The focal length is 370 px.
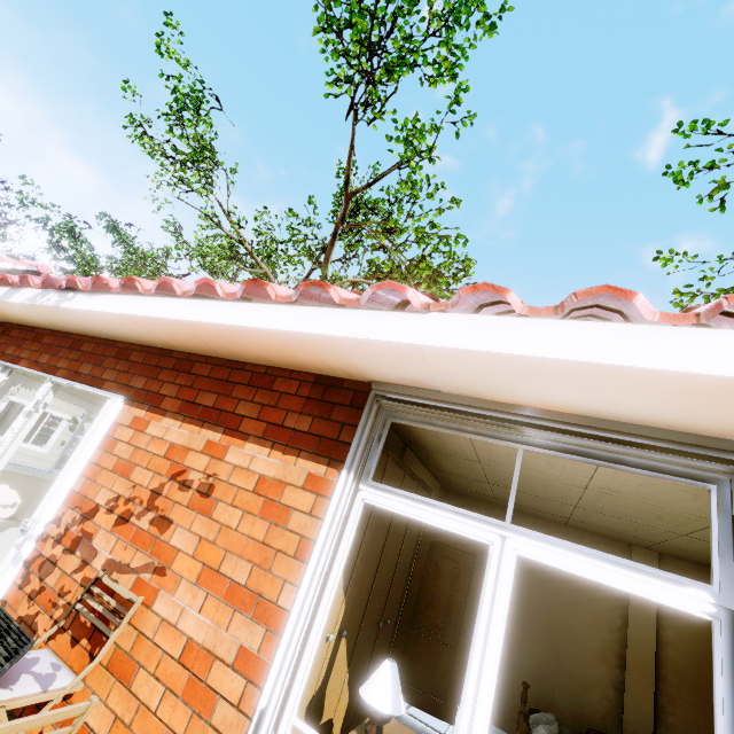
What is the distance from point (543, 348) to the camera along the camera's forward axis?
1.62 metres

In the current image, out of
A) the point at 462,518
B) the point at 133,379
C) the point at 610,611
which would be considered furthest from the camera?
the point at 610,611

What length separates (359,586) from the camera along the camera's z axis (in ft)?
9.25

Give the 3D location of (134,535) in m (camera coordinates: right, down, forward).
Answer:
(-1.73, 1.25, 2.73)

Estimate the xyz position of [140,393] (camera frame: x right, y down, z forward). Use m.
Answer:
(-2.17, 0.26, 3.51)

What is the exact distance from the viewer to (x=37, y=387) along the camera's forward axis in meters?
6.06

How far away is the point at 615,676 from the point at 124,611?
19.4ft

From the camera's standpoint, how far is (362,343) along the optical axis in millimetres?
2078

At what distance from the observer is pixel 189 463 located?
9.40 feet

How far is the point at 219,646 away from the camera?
83.4 inches

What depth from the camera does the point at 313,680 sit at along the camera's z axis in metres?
2.38

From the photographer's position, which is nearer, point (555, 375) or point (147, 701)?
point (555, 375)

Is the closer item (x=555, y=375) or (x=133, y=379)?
(x=555, y=375)

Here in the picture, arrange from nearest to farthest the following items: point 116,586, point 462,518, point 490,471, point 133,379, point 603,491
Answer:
point 462,518
point 116,586
point 603,491
point 133,379
point 490,471

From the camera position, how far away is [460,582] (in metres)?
5.18

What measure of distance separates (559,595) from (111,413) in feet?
20.6

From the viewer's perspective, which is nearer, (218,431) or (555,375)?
(555,375)

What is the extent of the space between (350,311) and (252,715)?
2.19 metres

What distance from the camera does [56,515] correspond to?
10.3 feet

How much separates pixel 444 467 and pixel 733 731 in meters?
3.52

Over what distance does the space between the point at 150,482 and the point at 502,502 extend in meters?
4.96

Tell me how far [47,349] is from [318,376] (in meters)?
4.09

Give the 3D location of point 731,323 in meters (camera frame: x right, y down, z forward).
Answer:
(1.95, -0.23, 1.96)
